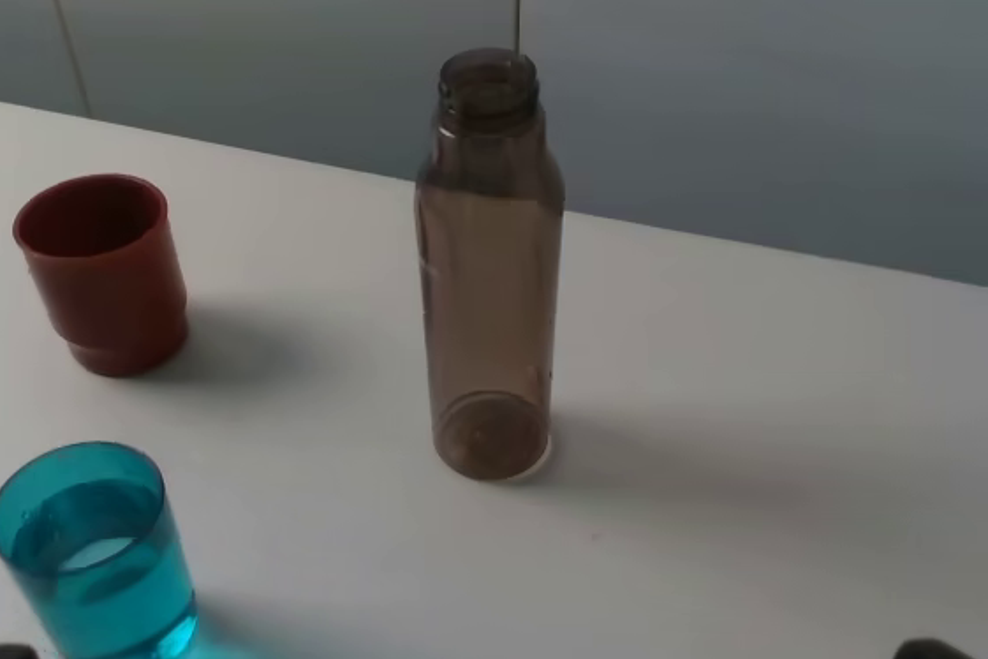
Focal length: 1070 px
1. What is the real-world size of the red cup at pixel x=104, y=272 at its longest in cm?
close to 11.4 centimetres
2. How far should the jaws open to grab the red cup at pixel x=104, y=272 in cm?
Around 7.5 centimetres, I'd say.
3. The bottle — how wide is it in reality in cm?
Roughly 6.2 centimetres.
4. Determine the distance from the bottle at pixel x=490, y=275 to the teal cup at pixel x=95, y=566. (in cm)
About 19.9 centimetres, straight-line.
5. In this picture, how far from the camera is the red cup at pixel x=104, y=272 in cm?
Roughly 56.8 centimetres from the viewpoint.
